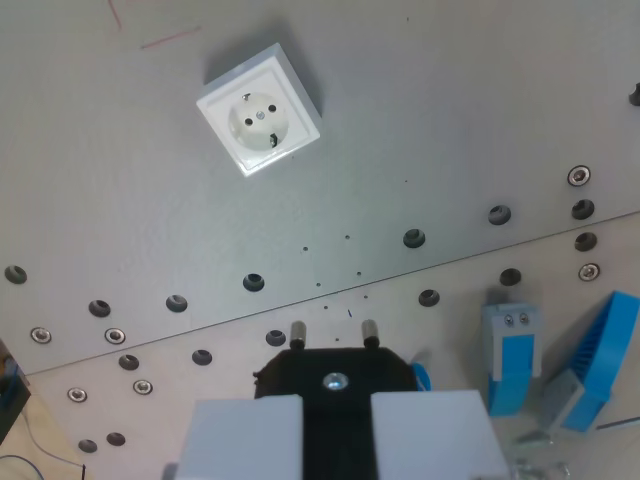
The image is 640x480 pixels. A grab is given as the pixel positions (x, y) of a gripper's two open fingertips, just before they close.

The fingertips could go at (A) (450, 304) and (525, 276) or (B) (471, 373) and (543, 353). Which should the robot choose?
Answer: B

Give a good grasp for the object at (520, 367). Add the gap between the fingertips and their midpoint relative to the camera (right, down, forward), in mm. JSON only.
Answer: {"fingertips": [[462, 355], [548, 348]], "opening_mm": 75, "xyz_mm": [162, 88, 539]}

